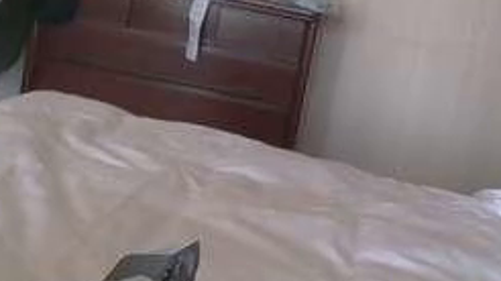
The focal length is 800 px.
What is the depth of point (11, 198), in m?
1.143
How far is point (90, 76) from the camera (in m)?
3.312
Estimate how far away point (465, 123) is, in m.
3.814
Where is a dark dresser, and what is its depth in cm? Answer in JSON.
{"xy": [119, 58], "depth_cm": 329.9}
